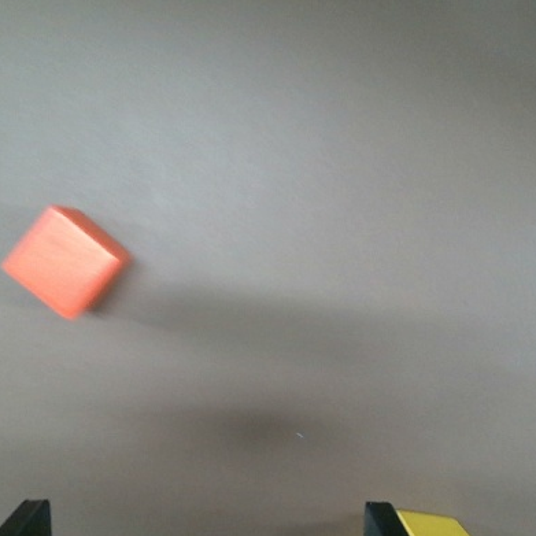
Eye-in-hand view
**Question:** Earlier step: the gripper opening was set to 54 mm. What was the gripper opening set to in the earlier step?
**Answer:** The gripper opening was set to 54 mm.

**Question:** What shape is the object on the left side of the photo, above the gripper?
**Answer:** It is shaped like a cube.

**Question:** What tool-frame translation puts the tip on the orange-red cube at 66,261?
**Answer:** Left 95 mm, up 79 mm and forward 159 mm

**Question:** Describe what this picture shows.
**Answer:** An orange-red block sits on a plain grey surface, with dark gripper tips at the bottom edge and part of a yellow object beside the right one.

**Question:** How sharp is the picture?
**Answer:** Slightly blurry.

